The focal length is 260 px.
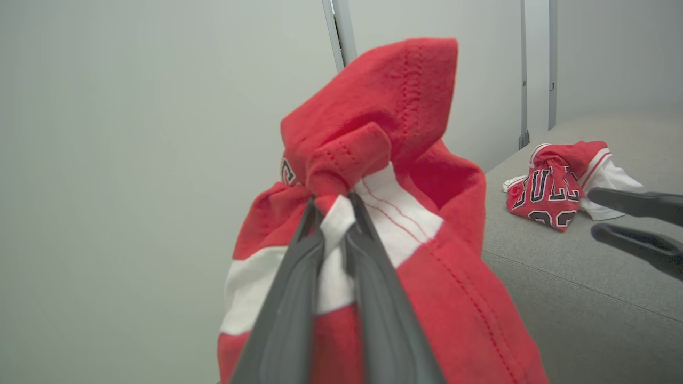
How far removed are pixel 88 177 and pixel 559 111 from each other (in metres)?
1.809

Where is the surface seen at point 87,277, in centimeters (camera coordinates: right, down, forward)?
(-46.6, 17.4, 45.2)

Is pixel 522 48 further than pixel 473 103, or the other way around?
pixel 522 48

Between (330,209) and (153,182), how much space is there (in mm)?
547

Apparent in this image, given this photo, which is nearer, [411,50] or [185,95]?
[411,50]

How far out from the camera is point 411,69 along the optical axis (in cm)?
9.0

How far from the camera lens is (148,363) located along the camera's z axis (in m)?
0.531

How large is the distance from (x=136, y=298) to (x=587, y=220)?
843 millimetres

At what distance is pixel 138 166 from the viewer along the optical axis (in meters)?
0.477

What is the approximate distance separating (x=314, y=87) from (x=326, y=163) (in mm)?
628

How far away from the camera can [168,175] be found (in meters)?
0.509

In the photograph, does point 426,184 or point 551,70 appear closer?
point 426,184

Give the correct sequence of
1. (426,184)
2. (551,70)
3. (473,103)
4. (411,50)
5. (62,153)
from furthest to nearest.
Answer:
1. (551,70)
2. (473,103)
3. (62,153)
4. (426,184)
5. (411,50)

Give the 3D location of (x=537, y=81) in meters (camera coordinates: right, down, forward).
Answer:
(0.999, -0.518, 1.292)

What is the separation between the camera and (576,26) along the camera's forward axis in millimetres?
1093

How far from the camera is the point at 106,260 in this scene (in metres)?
0.467

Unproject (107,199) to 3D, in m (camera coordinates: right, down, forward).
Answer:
(-0.424, 0.030, 0.456)

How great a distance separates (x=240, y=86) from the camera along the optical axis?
561mm

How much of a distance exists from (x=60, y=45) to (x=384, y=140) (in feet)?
1.943

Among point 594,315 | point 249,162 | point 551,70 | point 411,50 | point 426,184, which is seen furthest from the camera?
point 551,70

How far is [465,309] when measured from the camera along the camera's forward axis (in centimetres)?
7.5

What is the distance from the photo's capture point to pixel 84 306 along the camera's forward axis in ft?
1.490

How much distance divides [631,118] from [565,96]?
1.336 feet
